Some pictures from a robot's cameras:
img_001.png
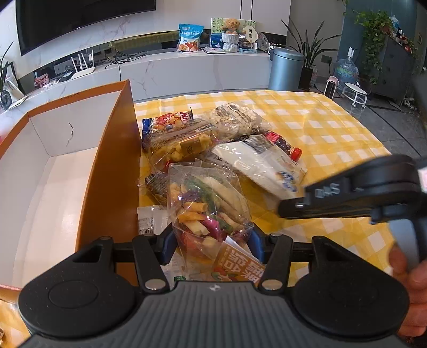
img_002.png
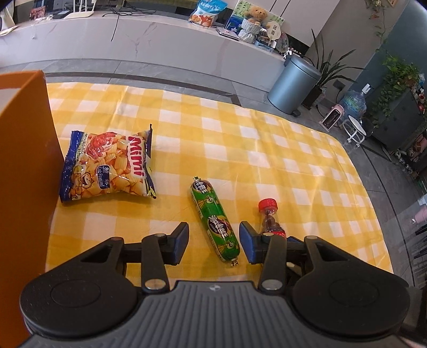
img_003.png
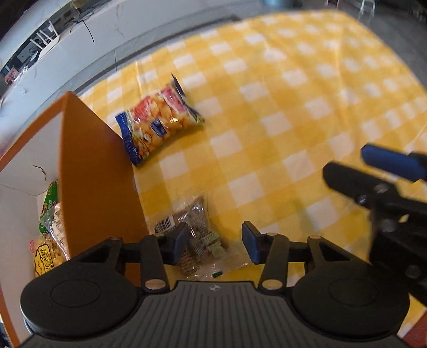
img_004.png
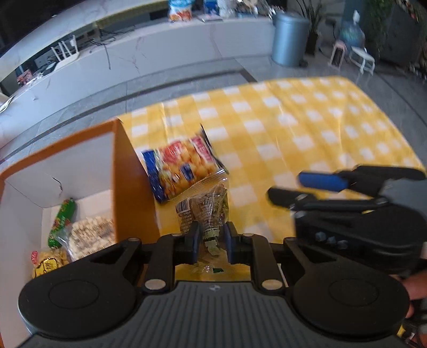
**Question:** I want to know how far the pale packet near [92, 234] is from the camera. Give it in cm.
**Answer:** 17.7

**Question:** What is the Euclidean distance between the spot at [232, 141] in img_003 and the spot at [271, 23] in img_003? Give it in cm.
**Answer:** 26.3

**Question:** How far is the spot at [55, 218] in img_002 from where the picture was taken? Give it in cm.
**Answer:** 13.5

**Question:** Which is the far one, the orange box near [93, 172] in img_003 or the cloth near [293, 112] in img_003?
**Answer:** cloth

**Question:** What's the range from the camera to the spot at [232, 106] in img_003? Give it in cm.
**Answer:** 22.2

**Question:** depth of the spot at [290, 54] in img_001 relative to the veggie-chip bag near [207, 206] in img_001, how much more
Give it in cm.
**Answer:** 97.7

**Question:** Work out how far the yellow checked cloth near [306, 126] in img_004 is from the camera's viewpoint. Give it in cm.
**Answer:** 30.6

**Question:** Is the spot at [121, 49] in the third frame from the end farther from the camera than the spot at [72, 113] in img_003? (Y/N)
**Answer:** Y

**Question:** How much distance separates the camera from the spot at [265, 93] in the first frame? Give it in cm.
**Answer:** 48.3

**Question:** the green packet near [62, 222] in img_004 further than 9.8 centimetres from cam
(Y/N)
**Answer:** Y

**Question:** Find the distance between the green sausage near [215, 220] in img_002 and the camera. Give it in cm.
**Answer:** 17.4

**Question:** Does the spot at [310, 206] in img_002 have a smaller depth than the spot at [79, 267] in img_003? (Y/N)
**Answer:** N

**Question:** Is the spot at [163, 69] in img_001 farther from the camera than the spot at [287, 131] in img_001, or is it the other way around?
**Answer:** spot at [163, 69] in img_001

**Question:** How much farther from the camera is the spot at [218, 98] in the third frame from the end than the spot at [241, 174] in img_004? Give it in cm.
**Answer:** 80.1

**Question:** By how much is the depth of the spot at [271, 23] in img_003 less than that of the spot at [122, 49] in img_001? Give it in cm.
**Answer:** 90.7

